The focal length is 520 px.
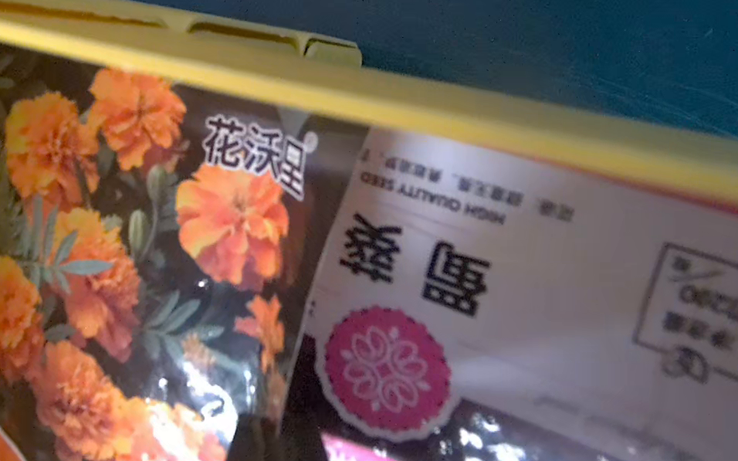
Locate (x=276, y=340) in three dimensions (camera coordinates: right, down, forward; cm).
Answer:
(-1.8, 1.9, 10.0)

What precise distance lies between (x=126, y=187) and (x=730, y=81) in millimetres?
219

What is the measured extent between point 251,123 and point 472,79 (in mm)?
167

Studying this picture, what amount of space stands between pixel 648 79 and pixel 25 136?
8.71 inches

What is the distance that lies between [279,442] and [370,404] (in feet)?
0.064

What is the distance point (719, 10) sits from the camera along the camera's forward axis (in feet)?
0.702

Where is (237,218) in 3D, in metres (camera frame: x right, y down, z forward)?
(-0.025, -0.002, 0.096)

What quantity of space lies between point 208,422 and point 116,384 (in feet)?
0.070

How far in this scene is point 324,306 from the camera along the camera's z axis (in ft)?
0.323

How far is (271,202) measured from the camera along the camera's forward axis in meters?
0.095

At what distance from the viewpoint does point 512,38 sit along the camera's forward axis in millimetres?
231

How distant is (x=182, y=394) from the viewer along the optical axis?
0.339 feet

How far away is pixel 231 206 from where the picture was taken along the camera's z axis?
9.6 cm

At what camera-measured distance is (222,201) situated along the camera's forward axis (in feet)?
0.313

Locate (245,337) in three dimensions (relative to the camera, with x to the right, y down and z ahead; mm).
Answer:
(-24, 19, 100)

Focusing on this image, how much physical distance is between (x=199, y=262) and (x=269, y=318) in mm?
17

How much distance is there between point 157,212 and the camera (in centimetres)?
9.6

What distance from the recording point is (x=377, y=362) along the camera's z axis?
0.329ft
